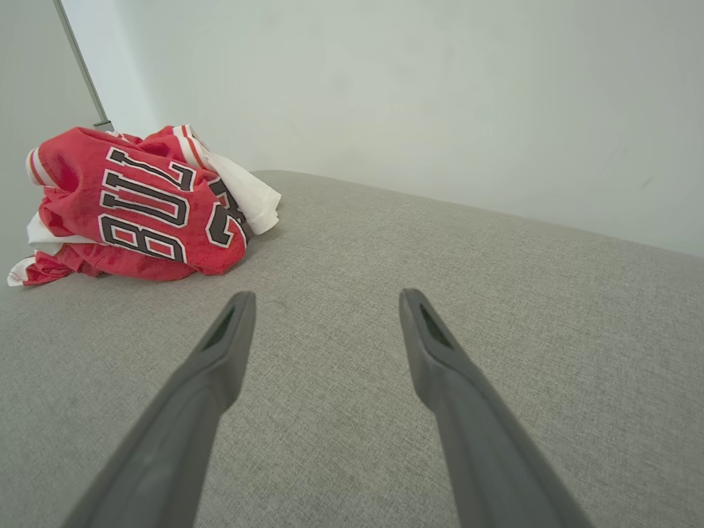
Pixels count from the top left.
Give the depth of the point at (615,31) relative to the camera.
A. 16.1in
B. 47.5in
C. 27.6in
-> A
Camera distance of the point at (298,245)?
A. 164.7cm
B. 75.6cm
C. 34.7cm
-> C
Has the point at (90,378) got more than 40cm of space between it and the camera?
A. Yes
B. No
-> B
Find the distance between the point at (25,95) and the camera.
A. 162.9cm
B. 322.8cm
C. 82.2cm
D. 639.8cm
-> C
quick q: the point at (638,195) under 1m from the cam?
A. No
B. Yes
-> B
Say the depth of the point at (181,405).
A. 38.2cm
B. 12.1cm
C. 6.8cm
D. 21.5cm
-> C
